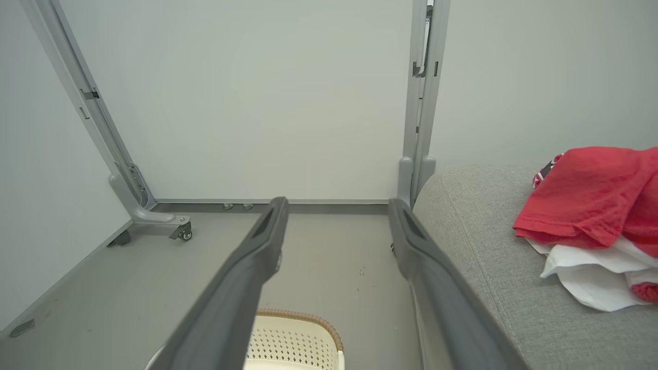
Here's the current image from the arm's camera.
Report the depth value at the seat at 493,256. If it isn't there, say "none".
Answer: 30.1 cm
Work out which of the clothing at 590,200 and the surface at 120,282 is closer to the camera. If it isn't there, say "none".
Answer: the clothing at 590,200
